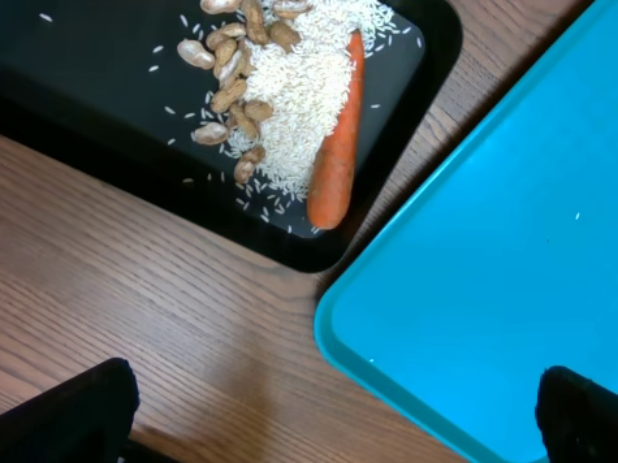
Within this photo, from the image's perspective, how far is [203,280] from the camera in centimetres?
32.5

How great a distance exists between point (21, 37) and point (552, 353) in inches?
17.96

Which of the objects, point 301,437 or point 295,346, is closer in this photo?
point 295,346

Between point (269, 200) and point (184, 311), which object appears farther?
point (184, 311)

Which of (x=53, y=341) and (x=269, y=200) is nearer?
(x=269, y=200)

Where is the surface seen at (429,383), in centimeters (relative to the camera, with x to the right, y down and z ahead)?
(10.5, 13.1, 35.9)

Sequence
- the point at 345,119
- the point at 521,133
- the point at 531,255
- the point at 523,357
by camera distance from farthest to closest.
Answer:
1. the point at 523,357
2. the point at 531,255
3. the point at 521,133
4. the point at 345,119

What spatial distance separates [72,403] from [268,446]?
1.118 ft

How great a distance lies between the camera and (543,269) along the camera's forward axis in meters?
0.328

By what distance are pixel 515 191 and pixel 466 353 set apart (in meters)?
0.142

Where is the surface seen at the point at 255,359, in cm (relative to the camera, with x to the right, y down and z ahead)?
(-4.3, 10.5, 34.8)

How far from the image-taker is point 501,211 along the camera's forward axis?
1.022 feet

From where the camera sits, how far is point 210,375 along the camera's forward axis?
0.351 m

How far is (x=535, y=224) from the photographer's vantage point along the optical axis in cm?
31.6

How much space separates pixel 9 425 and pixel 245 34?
25.0cm

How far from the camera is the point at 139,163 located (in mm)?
293

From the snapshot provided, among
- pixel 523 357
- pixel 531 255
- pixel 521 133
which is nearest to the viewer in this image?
pixel 521 133

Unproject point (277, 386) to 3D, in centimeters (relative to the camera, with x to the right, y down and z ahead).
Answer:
(-2.6, 13.1, 35.7)

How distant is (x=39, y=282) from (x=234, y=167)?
169 millimetres

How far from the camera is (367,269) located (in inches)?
12.75

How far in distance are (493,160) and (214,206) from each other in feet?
0.670

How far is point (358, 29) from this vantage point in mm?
262

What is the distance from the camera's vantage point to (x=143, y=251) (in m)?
0.316
